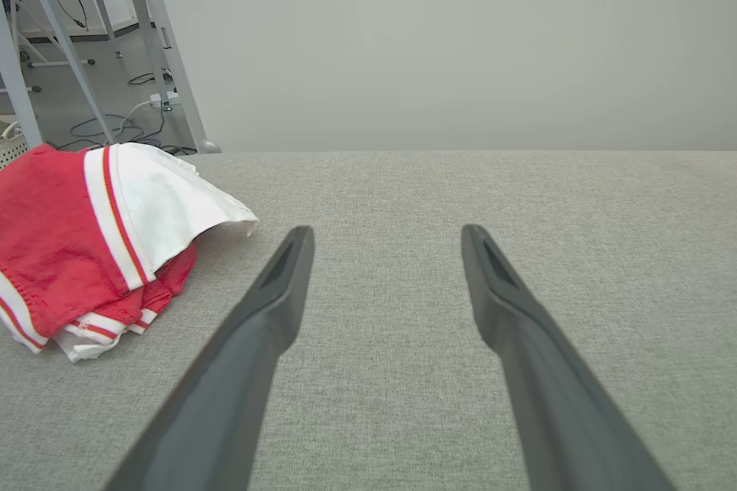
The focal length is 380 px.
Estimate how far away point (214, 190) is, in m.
0.284
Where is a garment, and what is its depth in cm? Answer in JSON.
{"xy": [93, 215], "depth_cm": 23.1}
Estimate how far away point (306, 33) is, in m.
0.593
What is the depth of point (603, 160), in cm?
43.4
